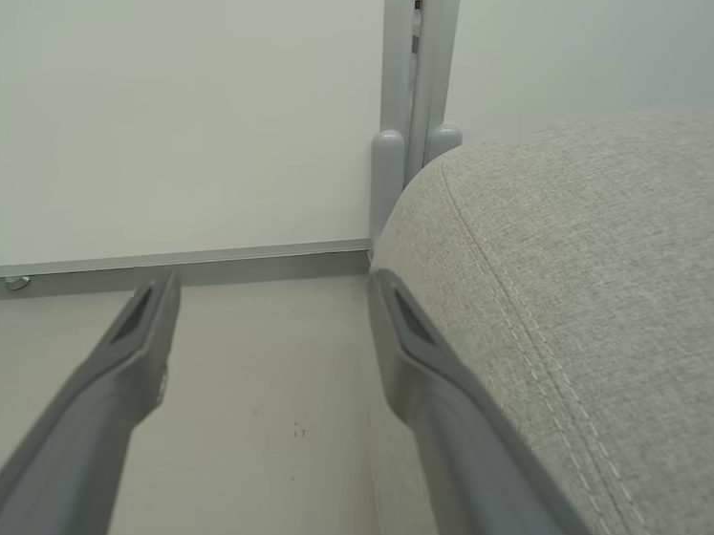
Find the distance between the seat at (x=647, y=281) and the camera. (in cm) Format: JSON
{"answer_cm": 19.3}

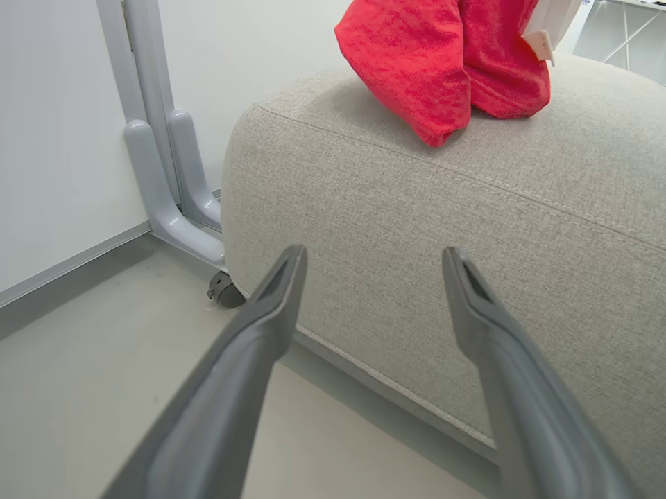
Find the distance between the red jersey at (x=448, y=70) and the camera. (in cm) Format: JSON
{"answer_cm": 21.5}

